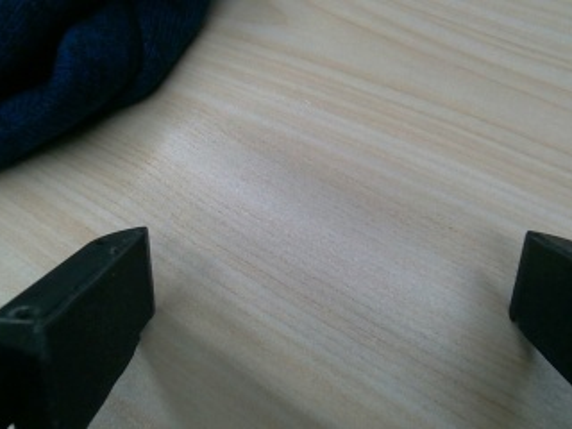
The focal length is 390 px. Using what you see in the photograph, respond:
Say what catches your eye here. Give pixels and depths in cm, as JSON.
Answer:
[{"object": "garment", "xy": [22, 81], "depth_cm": 11.8}]

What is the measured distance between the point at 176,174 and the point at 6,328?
0.07m

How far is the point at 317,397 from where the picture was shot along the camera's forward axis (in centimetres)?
9.1

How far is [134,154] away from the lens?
0.12 metres

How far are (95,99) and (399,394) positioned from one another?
0.12 metres

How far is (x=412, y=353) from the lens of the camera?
0.10m

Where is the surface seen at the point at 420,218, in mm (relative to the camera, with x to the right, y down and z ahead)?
(39, 1, 111)

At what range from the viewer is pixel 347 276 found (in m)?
0.10

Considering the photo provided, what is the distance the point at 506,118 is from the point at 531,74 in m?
0.03

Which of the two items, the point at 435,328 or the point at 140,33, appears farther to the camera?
the point at 140,33

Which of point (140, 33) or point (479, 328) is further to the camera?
point (140, 33)

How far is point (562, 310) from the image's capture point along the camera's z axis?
0.07 m

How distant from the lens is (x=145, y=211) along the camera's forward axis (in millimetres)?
114

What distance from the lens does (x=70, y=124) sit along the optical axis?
122 mm

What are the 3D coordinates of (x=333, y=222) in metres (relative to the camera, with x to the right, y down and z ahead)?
(0.014, 0.002, 0.111)

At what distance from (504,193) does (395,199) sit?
0.108 feet

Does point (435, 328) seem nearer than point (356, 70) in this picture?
Yes

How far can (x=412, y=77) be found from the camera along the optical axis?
0.446ft
